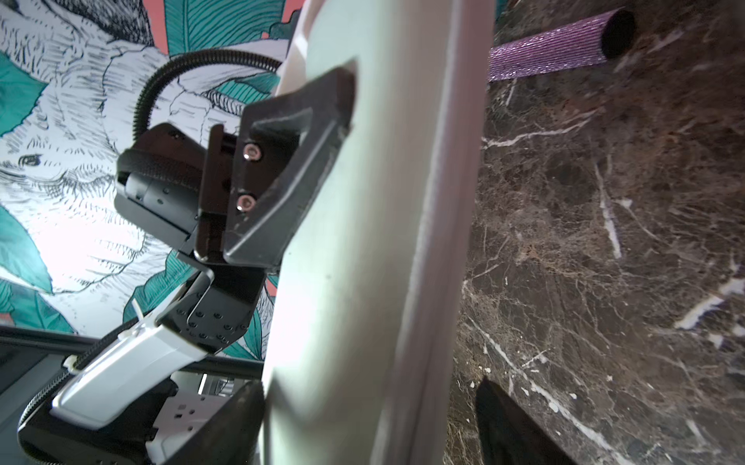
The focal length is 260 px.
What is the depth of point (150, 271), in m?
0.57
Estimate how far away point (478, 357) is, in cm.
31.4
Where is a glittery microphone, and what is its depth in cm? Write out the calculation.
Pixel: (596, 39)
Opposite edges: (555, 29), (567, 68)
Size in the image = sqrt((567 - 555)**2 + (68 - 29)**2) = 41 px
Actual size ~ 3.9 cm
Distance from the camera = focal length * actual size / size in the image = 260 * 3.9 / 41 = 24.7 cm
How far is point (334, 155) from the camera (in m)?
0.07
